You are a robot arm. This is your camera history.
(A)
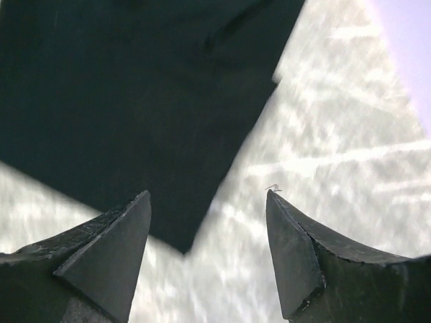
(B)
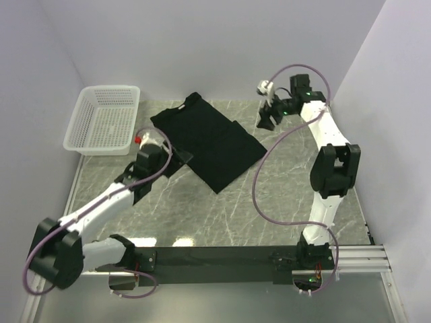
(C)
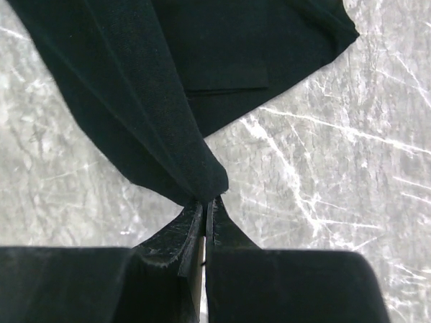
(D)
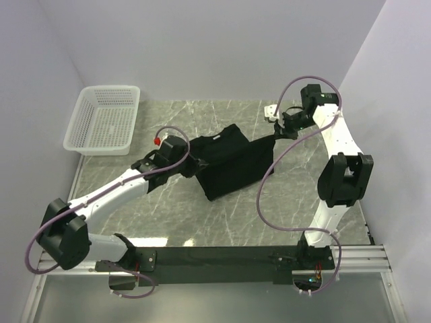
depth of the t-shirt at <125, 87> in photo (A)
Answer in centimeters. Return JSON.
{"result_cm": 31.0}
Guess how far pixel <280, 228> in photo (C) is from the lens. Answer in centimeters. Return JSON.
{"result_cm": 34.4}
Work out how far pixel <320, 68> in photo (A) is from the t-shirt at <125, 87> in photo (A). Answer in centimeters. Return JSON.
{"result_cm": 22.5}
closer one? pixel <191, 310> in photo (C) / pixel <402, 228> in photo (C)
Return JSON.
{"result": "pixel <191, 310> in photo (C)"}
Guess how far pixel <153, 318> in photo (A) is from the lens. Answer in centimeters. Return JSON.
{"result_cm": 30.5}
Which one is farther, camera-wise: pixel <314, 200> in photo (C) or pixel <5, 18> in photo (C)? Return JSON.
{"result": "pixel <314, 200> in photo (C)"}
